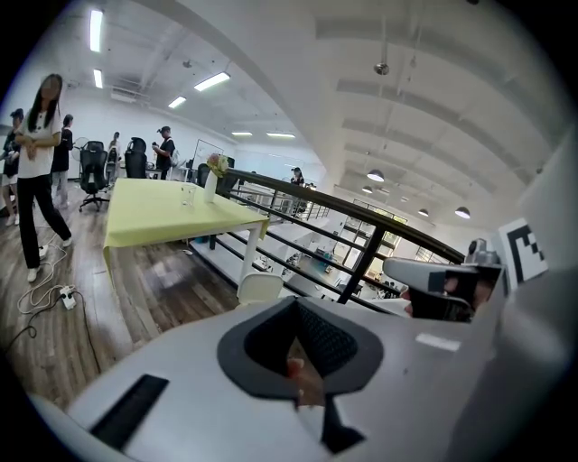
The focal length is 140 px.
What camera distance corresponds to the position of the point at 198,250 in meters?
1.35

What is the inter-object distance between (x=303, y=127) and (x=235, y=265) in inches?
102.73

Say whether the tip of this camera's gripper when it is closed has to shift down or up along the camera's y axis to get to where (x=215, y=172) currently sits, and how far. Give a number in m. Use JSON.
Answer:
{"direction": "up", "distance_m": 0.411}

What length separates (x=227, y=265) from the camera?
1.29 meters

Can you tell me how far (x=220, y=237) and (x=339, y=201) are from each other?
1.61 metres

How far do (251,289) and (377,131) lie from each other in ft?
16.55

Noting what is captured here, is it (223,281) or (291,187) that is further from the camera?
(223,281)

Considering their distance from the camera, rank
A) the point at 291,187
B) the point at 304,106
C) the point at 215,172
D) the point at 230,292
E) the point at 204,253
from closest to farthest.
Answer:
the point at 215,172 → the point at 291,187 → the point at 230,292 → the point at 204,253 → the point at 304,106

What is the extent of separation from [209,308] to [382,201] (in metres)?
7.33

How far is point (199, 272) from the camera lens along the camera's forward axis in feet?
3.83

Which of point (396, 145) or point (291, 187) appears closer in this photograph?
point (291, 187)

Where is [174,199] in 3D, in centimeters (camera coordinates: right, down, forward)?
(-66.2, -17.3, 63.6)

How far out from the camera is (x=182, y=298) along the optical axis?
846 millimetres

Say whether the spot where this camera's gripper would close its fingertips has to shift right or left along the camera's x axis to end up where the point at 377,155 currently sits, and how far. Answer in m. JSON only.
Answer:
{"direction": "right", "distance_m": 3.336}

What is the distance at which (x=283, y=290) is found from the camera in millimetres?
1217

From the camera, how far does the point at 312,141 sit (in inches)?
110.40

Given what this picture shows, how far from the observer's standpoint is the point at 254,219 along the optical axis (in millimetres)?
782

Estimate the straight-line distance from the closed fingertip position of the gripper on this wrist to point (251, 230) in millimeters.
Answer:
829

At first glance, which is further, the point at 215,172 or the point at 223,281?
the point at 223,281

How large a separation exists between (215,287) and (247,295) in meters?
0.72

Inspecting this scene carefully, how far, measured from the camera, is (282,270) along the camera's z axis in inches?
158.77

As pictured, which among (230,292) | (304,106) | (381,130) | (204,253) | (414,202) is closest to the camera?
(230,292)

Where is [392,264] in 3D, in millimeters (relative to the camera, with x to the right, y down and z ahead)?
(125, 43, 142)

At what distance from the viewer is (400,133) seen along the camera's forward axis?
9.064 ft

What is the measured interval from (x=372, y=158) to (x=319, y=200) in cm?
571.1

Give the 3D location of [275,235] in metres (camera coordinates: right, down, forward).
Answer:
(-0.121, 0.041, 1.065)

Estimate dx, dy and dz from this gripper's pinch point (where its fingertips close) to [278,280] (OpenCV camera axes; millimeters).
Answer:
(-60, 169, 470)
